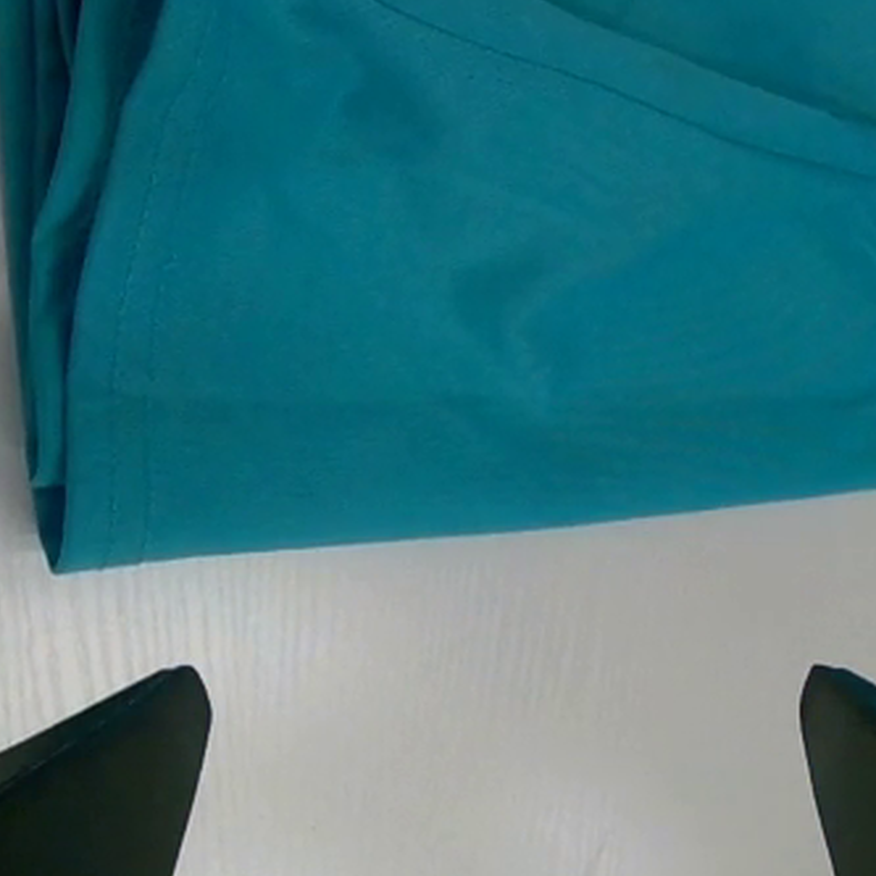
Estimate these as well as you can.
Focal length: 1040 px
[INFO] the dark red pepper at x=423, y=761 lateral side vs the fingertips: not in view
